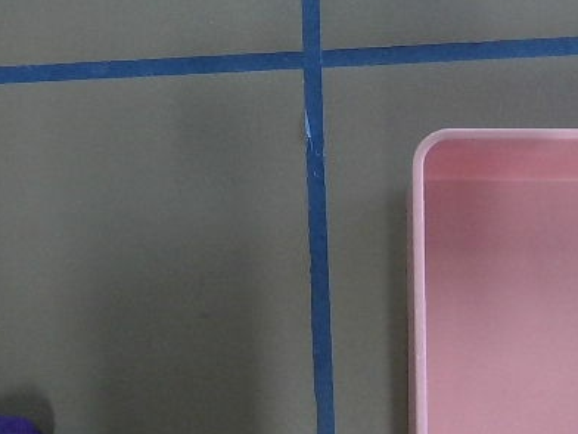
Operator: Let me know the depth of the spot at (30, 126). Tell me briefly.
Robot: It's about 38.4 centimetres away.
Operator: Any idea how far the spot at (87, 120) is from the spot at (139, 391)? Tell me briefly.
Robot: 15.3 centimetres or so.
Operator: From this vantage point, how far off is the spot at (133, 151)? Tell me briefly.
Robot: The camera is 38.1 centimetres from the spot at (133, 151).
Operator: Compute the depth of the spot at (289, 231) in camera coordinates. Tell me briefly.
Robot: Close to 37.4 centimetres.
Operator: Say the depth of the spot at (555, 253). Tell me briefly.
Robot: 36.4 centimetres, roughly.
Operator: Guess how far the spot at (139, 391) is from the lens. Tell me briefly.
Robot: The spot at (139, 391) sits about 37.7 centimetres away.
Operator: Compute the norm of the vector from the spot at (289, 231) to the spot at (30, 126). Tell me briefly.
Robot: I get 16.0 centimetres.
